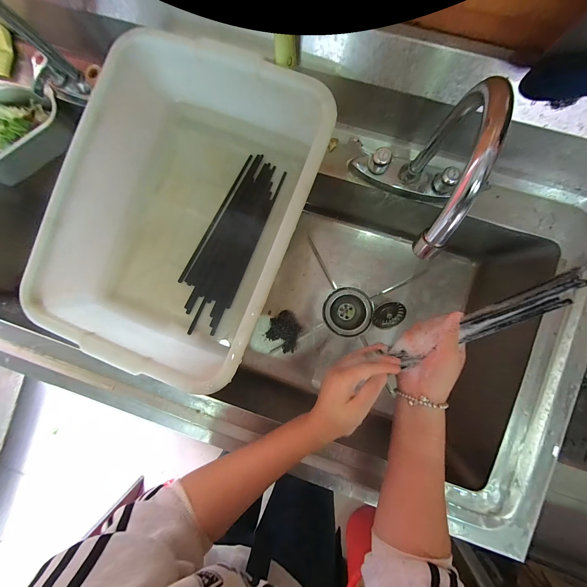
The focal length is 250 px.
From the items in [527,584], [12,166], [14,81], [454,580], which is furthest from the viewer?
[527,584]

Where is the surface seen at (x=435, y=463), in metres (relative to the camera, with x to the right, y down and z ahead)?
(0.167, 0.200, 0.289)

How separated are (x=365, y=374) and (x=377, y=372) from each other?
0.015 m

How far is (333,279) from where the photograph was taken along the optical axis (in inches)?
22.90

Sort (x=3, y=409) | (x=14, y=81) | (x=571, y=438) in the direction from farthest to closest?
(x=3, y=409) > (x=14, y=81) > (x=571, y=438)

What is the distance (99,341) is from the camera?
0.306 m

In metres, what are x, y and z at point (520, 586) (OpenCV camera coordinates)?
(0.705, 0.909, 0.765)

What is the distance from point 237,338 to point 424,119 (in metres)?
0.410

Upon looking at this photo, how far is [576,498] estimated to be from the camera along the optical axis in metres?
1.146

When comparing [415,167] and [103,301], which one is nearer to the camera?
[415,167]

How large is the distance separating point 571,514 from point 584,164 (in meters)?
1.706

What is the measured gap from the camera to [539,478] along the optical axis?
35.8 cm

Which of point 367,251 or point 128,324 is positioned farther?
point 367,251

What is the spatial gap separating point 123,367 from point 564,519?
6.436 ft

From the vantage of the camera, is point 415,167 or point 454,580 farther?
point 415,167

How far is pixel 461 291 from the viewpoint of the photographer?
1.762ft

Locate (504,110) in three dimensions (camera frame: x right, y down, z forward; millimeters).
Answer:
(144, -125, 168)

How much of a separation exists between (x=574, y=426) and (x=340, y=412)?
0.361 metres

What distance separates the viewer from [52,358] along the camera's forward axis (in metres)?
0.417

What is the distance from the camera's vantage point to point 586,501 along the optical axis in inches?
44.44

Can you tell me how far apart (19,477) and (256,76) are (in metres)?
2.053

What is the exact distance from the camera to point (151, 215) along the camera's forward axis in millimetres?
406

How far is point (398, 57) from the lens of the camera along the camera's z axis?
0.285 metres
